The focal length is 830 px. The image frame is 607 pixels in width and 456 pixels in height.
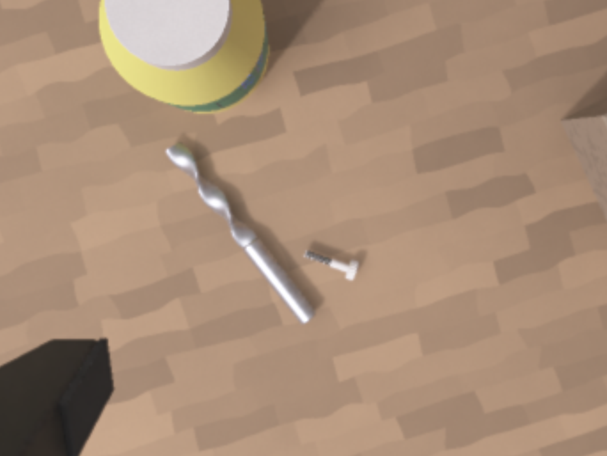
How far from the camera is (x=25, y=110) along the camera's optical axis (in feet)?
0.993

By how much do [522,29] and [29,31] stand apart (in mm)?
177

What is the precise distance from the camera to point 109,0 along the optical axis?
0.207 meters

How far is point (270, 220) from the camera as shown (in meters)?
0.308

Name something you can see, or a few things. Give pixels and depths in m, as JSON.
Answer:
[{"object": "bottle", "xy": [185, 25], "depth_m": 0.208}, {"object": "bolt", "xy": [334, 263], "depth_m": 0.305}]

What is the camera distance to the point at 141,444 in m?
0.315

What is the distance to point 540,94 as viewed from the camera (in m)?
0.305

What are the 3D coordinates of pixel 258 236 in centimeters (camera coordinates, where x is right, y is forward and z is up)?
(-1.6, 30.8, -0.3)

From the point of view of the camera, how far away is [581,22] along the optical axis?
303 millimetres

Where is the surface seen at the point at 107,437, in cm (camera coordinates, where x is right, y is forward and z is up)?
(-7.3, 31.4, -7.8)

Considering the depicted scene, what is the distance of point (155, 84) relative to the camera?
23.1cm

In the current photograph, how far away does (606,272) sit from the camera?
0.312 meters
